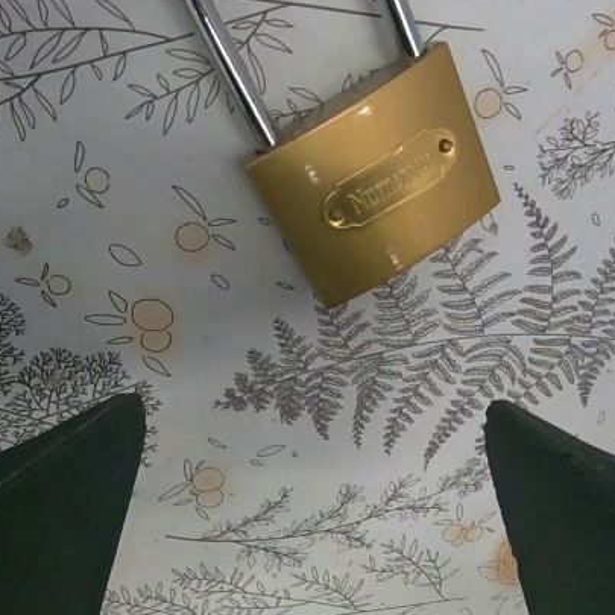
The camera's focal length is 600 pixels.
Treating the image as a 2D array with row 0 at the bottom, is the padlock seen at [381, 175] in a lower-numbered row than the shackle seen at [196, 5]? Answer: yes
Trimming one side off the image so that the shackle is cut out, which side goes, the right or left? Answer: left
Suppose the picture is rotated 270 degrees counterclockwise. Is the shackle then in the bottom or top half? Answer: top
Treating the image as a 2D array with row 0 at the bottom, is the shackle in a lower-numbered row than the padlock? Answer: no
